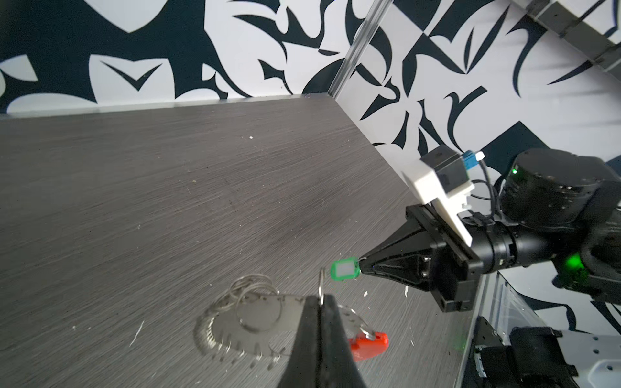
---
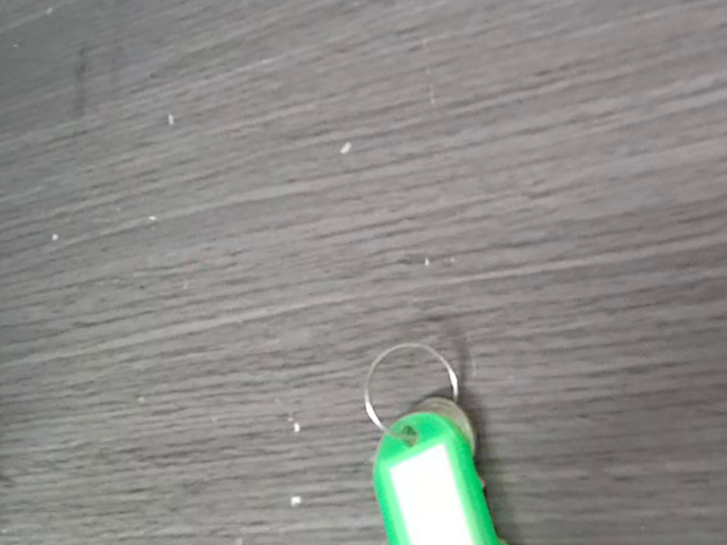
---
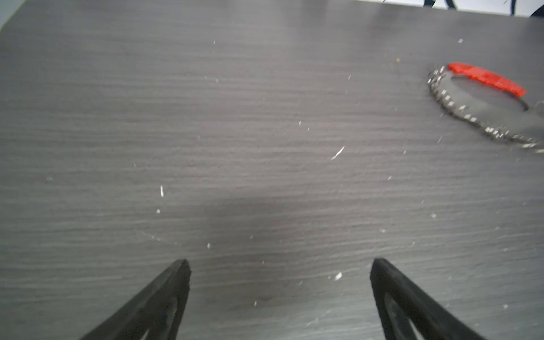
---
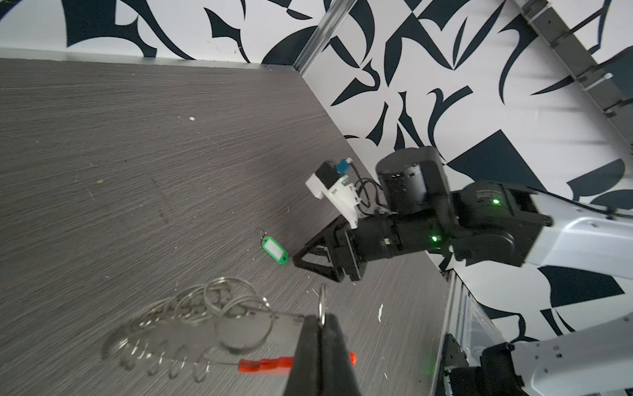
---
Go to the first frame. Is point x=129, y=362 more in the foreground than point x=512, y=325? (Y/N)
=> Y
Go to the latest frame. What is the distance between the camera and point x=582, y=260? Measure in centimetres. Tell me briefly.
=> Depth: 24.8 centimetres.
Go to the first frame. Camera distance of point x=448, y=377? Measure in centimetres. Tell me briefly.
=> Around 39.2 centimetres.
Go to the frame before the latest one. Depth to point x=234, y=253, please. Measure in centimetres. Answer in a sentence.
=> Its depth is about 16.5 centimetres.
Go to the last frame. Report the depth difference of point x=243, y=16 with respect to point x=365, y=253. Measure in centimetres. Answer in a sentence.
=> It's 16.6 centimetres farther away.
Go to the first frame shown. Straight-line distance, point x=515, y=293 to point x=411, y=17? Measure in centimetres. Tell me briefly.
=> Approximately 80.1 centimetres.
